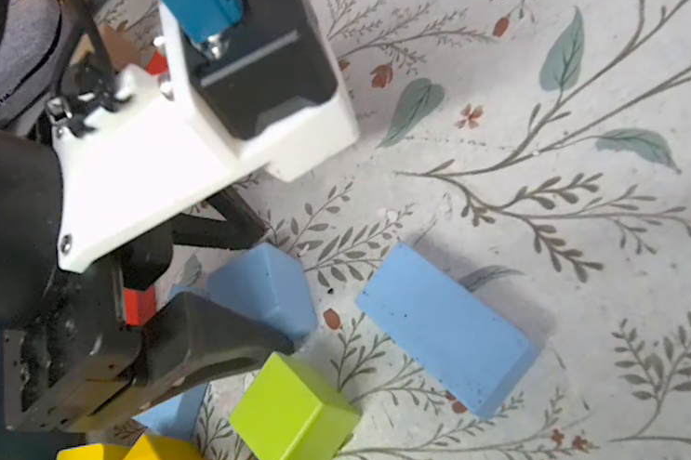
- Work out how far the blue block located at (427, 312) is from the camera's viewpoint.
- It's roughly 218 mm from the lens.
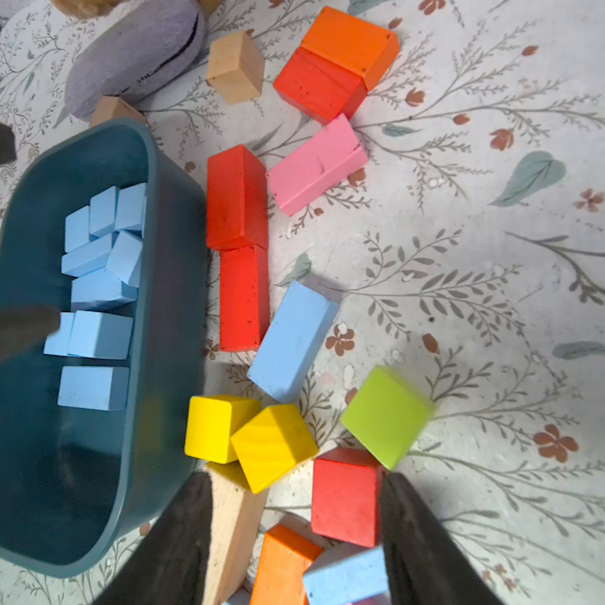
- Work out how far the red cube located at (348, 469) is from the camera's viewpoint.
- It's roughly 160 mm from the lens.
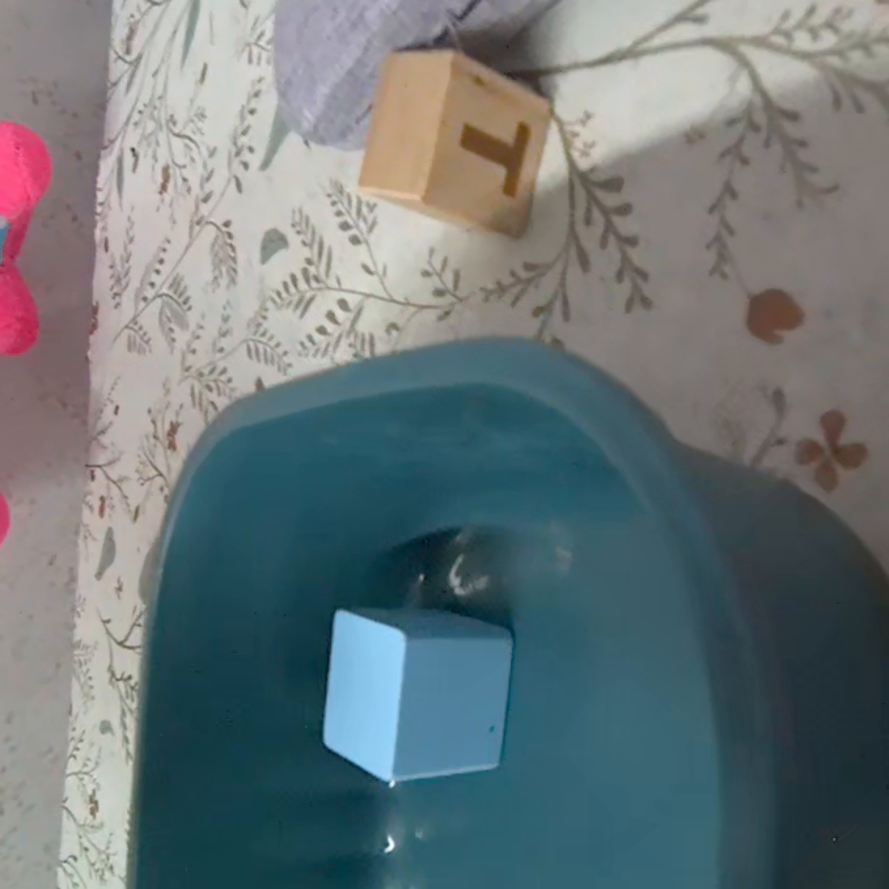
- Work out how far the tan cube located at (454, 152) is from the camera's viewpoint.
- It's roughly 194 mm from the lens.
